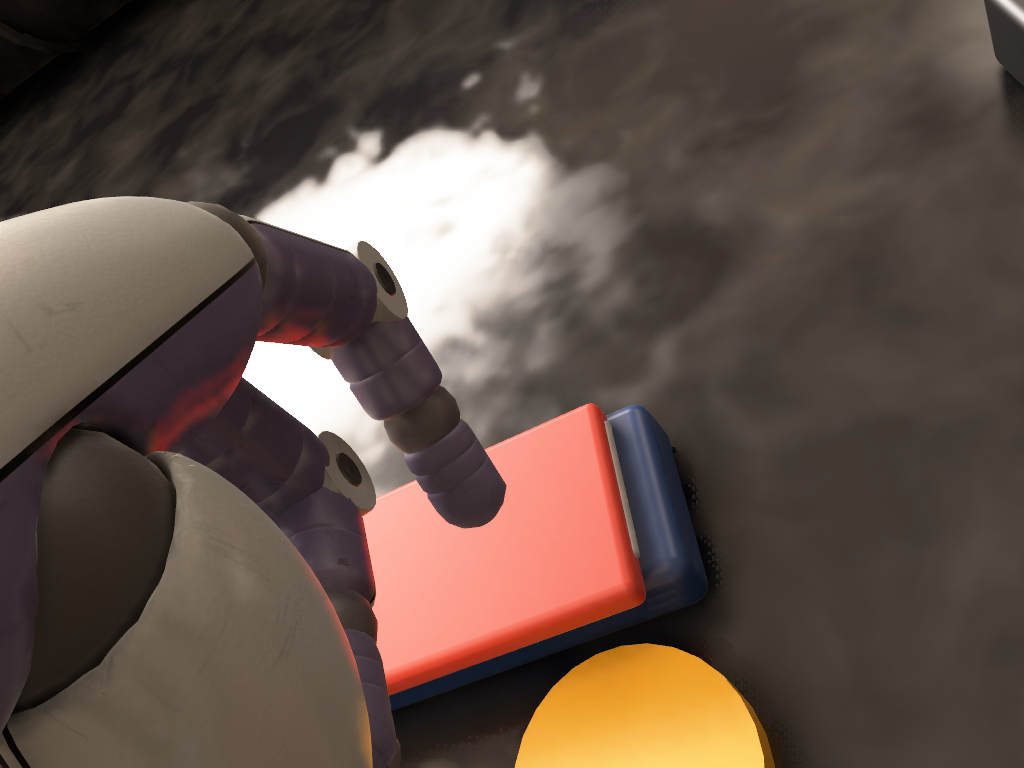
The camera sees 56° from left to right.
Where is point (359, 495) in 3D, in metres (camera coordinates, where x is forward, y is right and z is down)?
(0.179, -0.029, 0.021)

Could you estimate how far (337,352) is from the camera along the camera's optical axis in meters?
0.182

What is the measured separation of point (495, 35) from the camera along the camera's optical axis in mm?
460

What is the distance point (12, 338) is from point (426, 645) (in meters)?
0.183

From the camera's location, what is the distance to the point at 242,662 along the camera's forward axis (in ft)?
0.266

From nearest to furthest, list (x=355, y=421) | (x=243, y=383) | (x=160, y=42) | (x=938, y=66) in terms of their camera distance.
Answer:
(x=243, y=383), (x=938, y=66), (x=355, y=421), (x=160, y=42)

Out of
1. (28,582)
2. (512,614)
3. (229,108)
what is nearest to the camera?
(28,582)

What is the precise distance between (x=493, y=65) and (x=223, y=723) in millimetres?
406

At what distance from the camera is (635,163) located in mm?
355

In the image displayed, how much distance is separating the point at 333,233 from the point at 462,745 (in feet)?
0.831

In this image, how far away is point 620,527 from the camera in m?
0.237

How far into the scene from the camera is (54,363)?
8.1cm

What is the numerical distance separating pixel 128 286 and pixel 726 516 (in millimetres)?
193

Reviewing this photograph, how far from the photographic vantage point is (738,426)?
270mm

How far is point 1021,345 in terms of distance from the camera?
0.788 feet

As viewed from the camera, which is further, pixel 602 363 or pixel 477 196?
pixel 477 196

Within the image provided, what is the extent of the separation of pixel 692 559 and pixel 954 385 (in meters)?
0.081

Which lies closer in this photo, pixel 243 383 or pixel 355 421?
pixel 243 383

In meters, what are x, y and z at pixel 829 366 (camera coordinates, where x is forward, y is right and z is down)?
(0.265, 0.088, -0.005)

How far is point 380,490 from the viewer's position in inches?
13.01

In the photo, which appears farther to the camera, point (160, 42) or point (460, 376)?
point (160, 42)

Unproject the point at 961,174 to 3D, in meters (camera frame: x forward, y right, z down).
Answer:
(0.278, 0.131, -0.061)

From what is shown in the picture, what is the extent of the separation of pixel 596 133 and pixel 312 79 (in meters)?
0.229
